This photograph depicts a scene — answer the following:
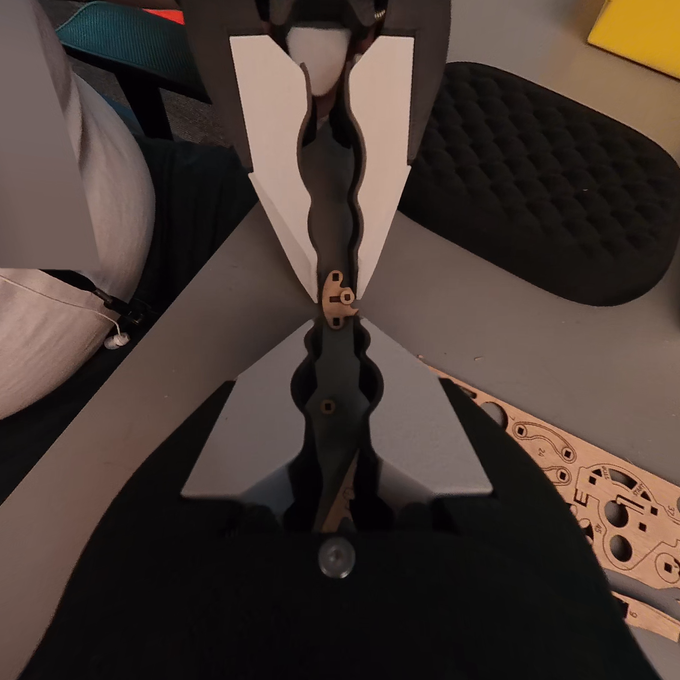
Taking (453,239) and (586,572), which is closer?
(586,572)

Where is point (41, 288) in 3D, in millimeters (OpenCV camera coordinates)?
(-198, -34, 202)

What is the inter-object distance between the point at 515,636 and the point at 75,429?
0.173 meters

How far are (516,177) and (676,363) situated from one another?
0.134 meters

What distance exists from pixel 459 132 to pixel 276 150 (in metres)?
0.123

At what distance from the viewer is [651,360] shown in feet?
0.532

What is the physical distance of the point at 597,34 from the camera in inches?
9.20

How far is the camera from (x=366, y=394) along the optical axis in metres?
0.111

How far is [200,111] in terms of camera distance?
1.106 meters

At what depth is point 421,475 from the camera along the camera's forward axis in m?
0.066

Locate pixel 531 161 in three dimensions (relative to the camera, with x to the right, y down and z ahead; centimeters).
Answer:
(11.2, -10.4, 17.9)

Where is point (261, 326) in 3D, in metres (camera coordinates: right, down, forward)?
(-0.041, -0.007, 0.157)

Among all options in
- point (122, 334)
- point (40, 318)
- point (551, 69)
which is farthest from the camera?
point (122, 334)

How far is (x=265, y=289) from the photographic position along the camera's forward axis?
0.164m

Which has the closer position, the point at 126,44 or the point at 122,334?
the point at 122,334

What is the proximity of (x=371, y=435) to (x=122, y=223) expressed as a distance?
0.272 metres

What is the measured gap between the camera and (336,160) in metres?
0.194

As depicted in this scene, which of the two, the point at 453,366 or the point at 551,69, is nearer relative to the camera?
the point at 453,366

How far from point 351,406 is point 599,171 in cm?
19.9

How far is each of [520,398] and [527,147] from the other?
0.148 m

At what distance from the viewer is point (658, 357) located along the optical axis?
163 millimetres

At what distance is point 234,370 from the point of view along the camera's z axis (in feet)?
0.490

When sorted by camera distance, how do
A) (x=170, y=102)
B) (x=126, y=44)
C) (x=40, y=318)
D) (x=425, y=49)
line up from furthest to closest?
(x=170, y=102)
(x=126, y=44)
(x=40, y=318)
(x=425, y=49)
